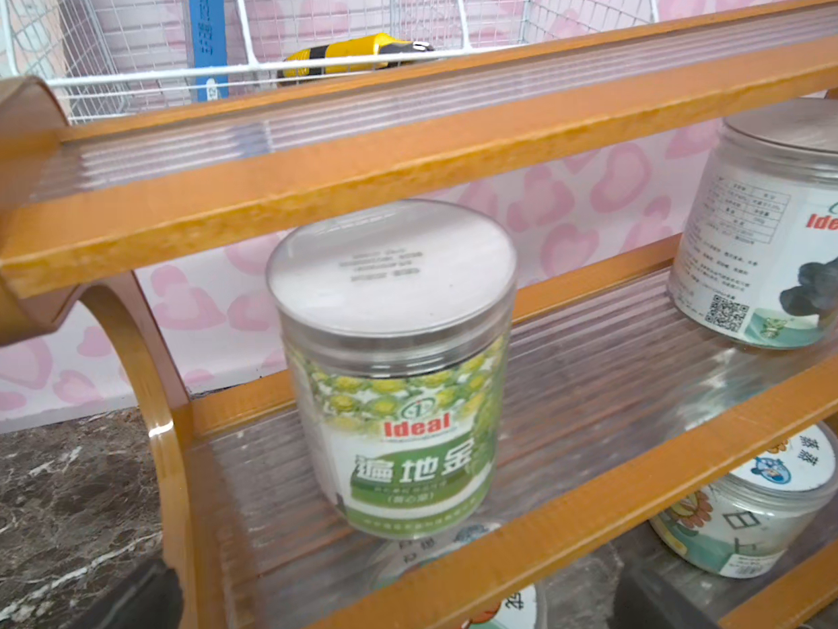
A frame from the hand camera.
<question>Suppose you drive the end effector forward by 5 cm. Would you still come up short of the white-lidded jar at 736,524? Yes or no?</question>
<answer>yes</answer>
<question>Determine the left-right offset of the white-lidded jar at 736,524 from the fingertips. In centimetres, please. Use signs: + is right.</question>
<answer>+20.4</answer>
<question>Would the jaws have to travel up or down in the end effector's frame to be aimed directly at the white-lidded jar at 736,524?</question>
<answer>down</answer>
